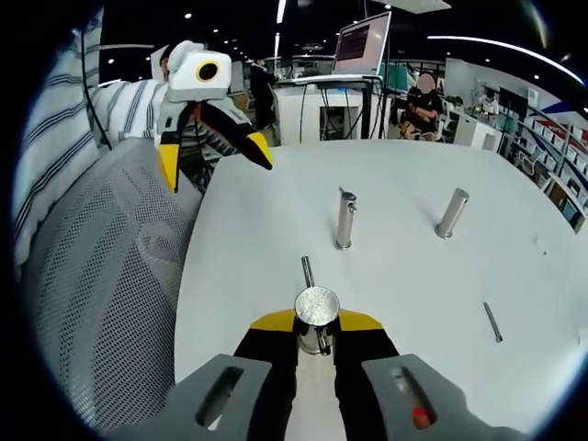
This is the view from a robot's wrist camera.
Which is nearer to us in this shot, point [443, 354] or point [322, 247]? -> point [443, 354]
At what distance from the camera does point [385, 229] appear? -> 8.8 inches
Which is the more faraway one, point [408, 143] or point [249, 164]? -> point [408, 143]
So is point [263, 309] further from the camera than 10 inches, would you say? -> no
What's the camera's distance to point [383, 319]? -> 5.7 inches
